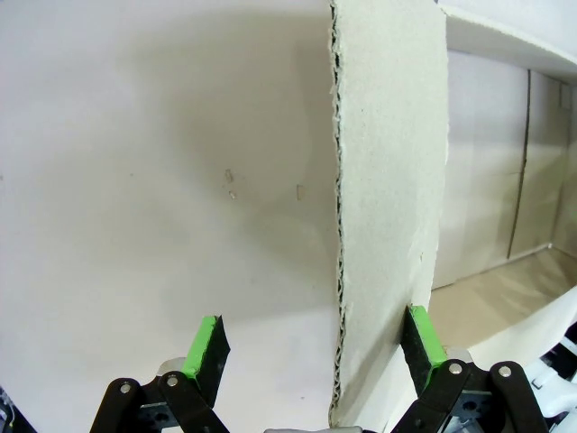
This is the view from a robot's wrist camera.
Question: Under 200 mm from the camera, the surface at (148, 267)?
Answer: nope

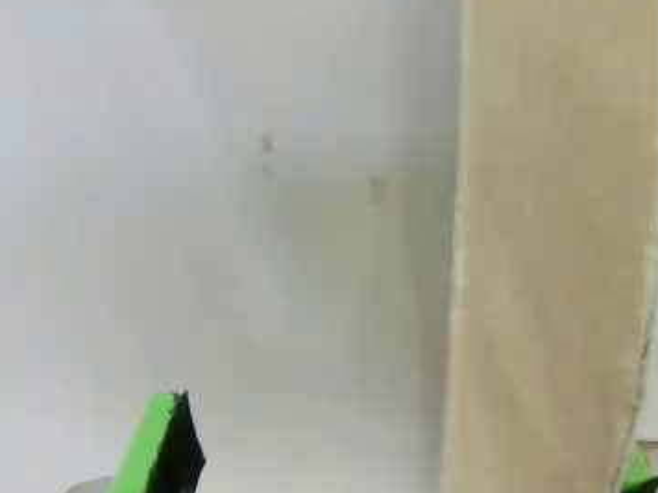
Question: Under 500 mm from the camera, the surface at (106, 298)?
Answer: yep

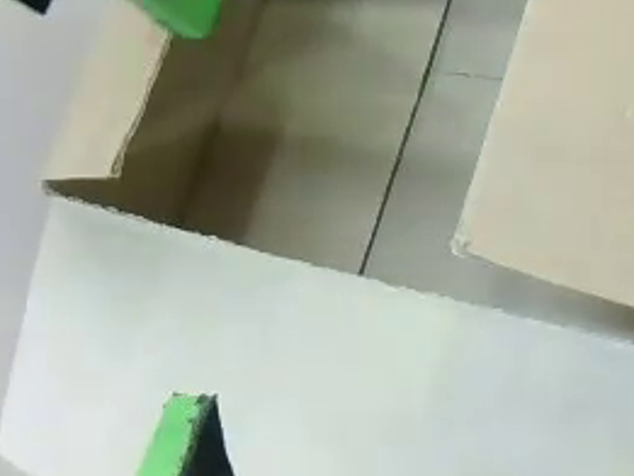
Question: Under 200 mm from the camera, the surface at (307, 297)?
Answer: nope

